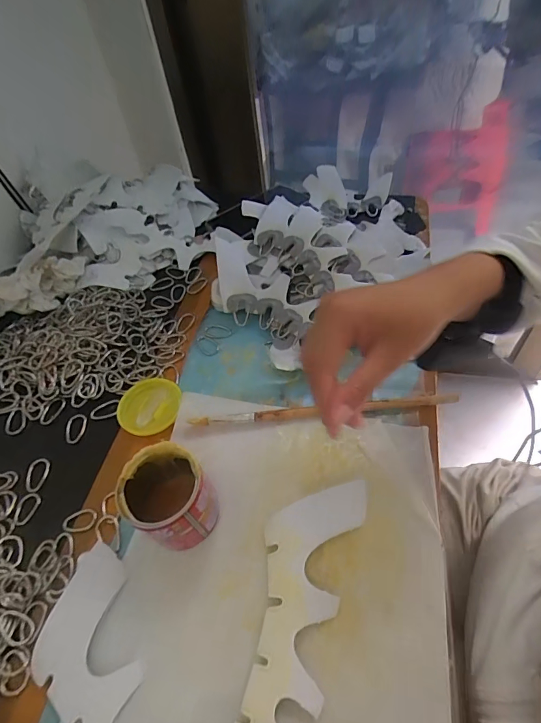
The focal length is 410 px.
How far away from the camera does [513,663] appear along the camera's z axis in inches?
12.07

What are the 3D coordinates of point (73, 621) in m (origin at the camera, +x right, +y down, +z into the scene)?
(-0.150, 0.199, 0.316)

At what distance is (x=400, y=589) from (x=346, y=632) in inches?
2.03

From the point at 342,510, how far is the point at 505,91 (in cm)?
117.8

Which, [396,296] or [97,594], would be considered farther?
[97,594]

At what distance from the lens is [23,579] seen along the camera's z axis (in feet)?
1.110

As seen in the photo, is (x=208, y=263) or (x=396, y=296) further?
(x=208, y=263)

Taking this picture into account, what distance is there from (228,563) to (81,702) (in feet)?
0.423

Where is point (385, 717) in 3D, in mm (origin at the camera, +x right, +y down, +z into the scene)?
(76, 234, 264)

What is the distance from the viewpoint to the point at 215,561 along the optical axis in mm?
333

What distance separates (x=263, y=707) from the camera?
0.268 meters

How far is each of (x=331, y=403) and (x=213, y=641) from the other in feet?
0.662

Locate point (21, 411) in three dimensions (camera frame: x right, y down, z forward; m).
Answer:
(-0.271, 0.055, 0.454)

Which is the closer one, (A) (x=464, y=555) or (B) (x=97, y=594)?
(B) (x=97, y=594)

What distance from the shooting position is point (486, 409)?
1187mm

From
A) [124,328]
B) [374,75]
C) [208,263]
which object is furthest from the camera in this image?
[374,75]

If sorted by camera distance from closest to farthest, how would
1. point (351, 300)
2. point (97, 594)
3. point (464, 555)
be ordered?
point (351, 300) < point (97, 594) < point (464, 555)

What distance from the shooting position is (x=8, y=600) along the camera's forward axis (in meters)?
0.330

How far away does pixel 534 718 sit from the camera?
291 mm

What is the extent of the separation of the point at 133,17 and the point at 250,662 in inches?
35.34

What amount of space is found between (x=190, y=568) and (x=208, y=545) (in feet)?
0.071

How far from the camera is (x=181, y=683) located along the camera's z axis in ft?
0.933

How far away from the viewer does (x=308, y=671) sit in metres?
0.280
